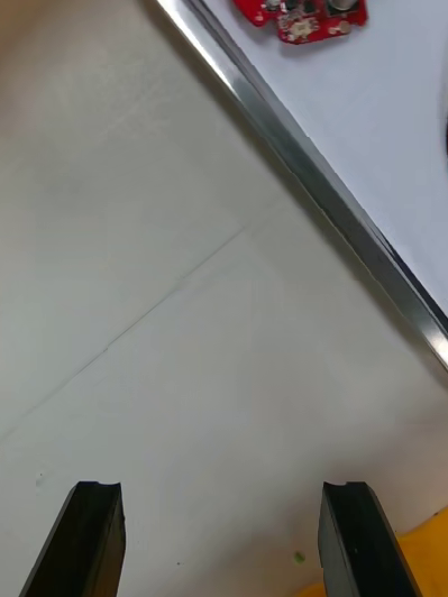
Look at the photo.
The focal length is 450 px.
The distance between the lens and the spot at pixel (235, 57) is 24.1 centimeters.
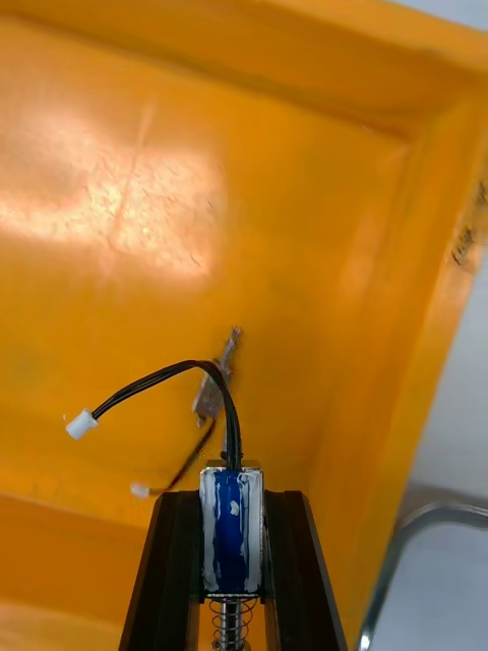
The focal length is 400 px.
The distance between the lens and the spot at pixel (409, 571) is 25.5 centimeters.
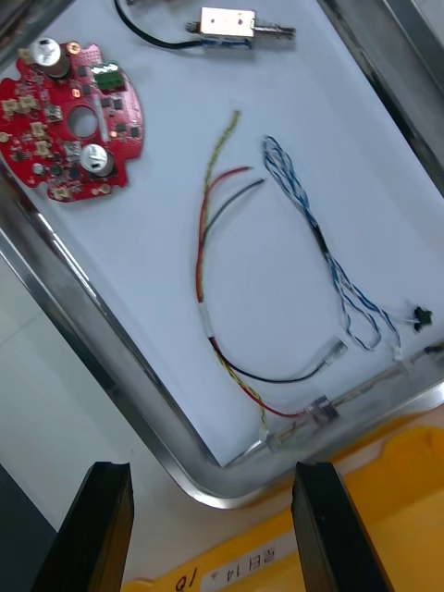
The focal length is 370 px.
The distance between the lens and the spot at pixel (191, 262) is 23.7 centimeters.
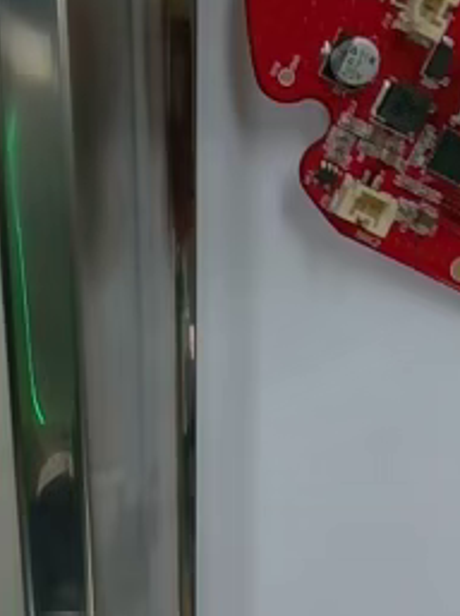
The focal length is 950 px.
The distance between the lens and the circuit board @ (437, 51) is 14.1 centimeters.
